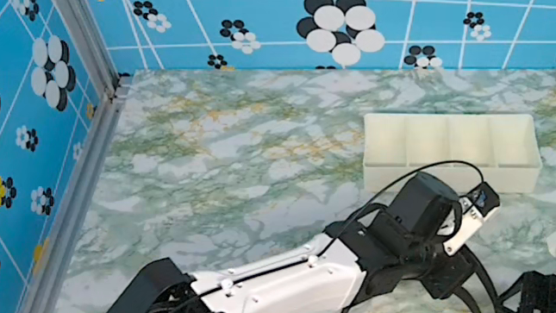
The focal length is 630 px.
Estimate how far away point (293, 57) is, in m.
1.238
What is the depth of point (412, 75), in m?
1.246
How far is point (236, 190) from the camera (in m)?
1.077
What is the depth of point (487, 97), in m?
1.207
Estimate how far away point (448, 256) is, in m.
0.782
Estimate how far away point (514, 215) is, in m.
1.041
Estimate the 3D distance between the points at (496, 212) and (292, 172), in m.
0.433
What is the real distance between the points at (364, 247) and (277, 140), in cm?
53.9
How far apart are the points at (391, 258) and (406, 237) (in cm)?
2.9
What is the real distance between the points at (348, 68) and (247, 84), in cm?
20.0
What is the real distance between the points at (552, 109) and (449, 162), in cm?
60.4
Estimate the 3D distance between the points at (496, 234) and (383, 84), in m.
0.379
